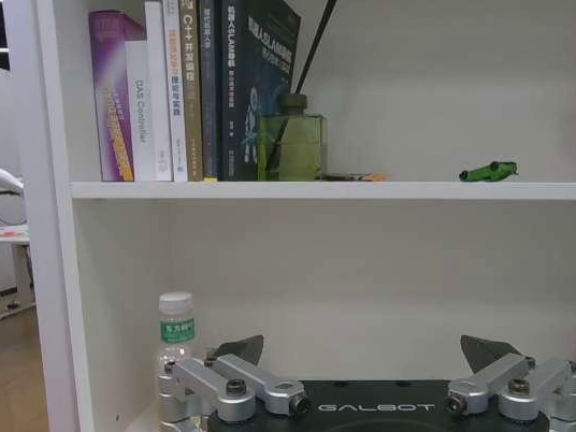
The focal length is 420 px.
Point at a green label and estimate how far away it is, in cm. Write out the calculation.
Position in the image: (175, 332)
Opposite edges: (162, 333), (194, 329)
Size in pixels = sqrt((194 - 162)^2 + (333 - 329)^2) = 32 px
True size: about 3.9 cm
Depth = focal length * true size / size in pixels = 420 * 3.9 / 32 = 51.2 cm
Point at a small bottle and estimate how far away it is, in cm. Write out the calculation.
Position in the image: (292, 138)
Opposite edges: (258, 137), (326, 137)
Size in pixels = 326 - 258 = 68 px
True size: about 9.2 cm
Depth = focal length * true size / size in pixels = 420 * 9.2 / 68 = 56.8 cm
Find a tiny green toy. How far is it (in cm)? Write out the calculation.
Position in the image: (495, 171)
Opposite edges: (461, 172), (517, 170)
Size in pixels = sqrt((517 - 461)^2 + (172 - 170)^2) = 56 px
True size: about 7.7 cm
Depth = focal length * true size / size in pixels = 420 * 7.7 / 56 = 57.8 cm
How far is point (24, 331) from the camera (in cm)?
312.2
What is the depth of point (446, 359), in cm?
74.1
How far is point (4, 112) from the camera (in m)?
3.940
